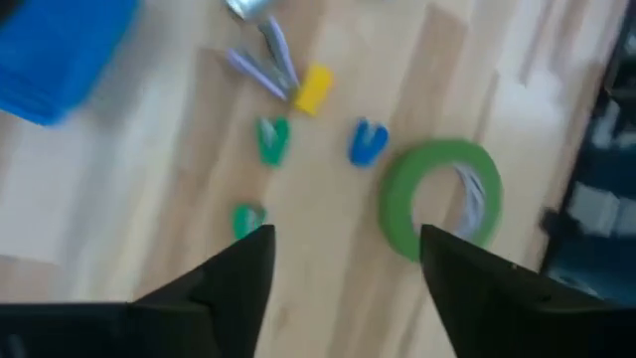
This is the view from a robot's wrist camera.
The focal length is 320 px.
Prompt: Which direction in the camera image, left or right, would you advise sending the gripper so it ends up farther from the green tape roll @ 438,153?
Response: left

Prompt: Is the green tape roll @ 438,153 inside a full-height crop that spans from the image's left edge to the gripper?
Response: no

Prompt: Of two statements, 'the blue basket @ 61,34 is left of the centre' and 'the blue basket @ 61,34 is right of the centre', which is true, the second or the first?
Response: the first

